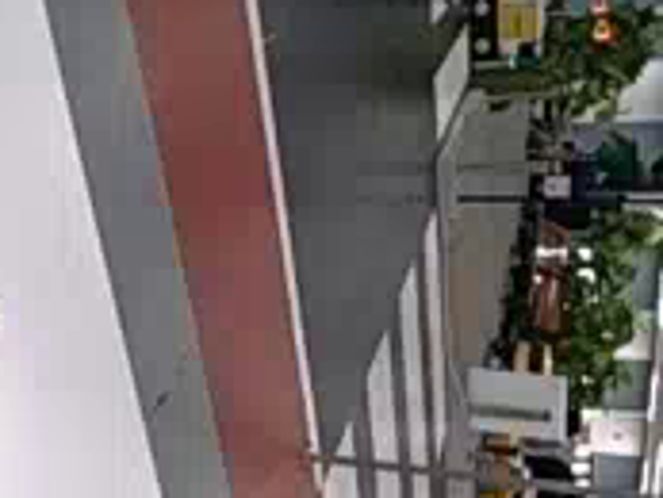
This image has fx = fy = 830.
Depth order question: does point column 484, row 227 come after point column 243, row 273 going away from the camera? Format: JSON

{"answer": true}

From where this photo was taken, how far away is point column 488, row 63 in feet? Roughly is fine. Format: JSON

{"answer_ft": 29}

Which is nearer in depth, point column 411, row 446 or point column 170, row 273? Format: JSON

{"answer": "point column 170, row 273"}

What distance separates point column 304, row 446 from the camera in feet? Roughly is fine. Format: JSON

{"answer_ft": 12}

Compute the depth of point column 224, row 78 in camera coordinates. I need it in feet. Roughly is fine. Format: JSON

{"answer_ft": 9}

